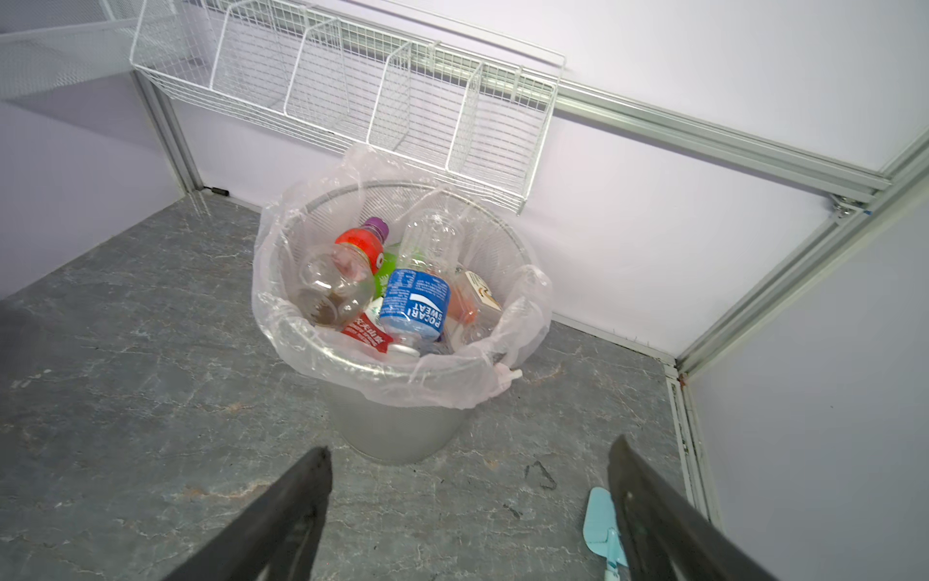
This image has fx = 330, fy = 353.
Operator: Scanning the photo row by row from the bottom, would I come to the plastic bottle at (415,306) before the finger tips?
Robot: nope
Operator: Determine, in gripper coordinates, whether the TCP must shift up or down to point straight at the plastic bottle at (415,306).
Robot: down
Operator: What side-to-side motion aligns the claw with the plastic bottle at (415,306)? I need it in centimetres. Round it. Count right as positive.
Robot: -5
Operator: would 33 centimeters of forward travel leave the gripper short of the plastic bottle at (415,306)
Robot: nope
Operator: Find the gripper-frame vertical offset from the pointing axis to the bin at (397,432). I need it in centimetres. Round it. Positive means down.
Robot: 22
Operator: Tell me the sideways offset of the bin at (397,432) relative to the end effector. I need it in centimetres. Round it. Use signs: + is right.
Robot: -8
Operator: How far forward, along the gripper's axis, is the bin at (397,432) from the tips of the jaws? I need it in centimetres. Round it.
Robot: 19
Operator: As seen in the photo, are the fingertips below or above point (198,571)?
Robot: above
